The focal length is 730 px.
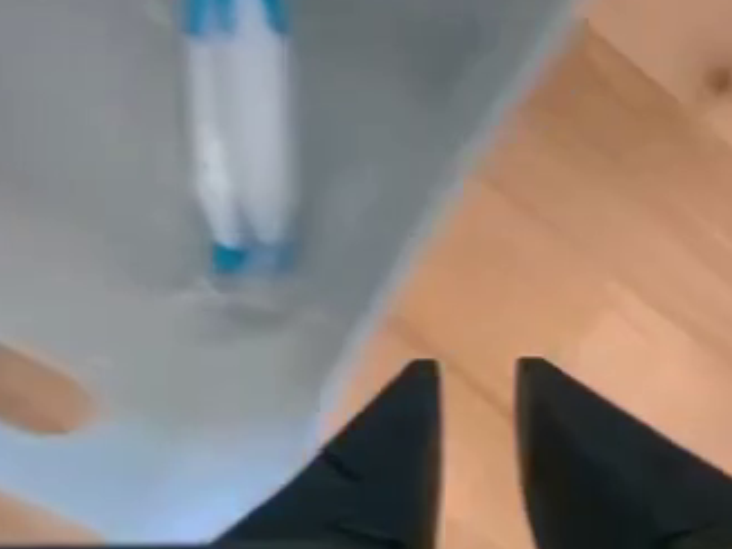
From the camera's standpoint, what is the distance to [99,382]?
215mm

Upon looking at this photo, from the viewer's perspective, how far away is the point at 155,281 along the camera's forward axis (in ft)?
0.656

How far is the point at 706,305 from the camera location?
7.36 inches

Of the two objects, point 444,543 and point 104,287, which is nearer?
point 104,287

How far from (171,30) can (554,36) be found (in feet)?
0.289

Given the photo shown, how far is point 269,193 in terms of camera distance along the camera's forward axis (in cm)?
18.7

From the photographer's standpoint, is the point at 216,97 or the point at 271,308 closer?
the point at 216,97

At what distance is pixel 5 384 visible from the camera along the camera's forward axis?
21.9 cm

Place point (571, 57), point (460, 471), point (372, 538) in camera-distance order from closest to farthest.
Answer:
point (372, 538), point (571, 57), point (460, 471)

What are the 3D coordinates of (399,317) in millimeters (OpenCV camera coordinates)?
(9, 11, 197)

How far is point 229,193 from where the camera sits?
188 millimetres

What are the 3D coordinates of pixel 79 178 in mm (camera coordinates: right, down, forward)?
(-72, -24, 190)

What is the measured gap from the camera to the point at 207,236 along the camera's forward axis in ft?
0.634

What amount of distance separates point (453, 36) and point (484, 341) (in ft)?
0.263

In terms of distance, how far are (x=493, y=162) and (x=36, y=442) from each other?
160mm

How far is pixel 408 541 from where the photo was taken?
0.063 meters

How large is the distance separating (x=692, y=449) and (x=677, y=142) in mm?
92

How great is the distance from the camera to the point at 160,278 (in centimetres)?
20.0

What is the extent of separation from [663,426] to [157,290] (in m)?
0.147

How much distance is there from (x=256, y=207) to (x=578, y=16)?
3.55 inches

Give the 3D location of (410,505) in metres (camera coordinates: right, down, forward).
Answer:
(0.004, 0.021, 0.066)

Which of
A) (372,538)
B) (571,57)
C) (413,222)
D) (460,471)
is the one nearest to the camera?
(372,538)
